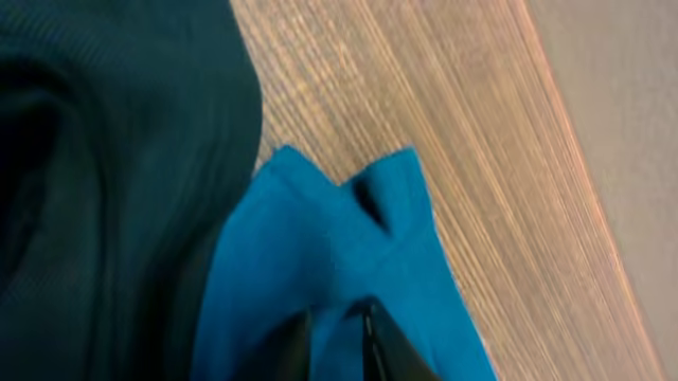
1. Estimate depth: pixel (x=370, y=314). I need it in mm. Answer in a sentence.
From the viewpoint of this photo, pixel (x=370, y=314) is 79 mm away.
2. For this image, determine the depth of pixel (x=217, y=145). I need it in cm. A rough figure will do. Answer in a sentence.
Pixel (x=217, y=145) sits 9 cm from the camera.
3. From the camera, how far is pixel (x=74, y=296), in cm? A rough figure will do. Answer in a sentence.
The range from the camera to pixel (x=74, y=296) is 8 cm.
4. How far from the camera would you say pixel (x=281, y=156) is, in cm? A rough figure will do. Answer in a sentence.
Pixel (x=281, y=156) lies at roughly 11 cm from the camera.
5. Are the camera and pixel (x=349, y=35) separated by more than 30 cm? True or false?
false
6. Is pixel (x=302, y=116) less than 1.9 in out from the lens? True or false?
false
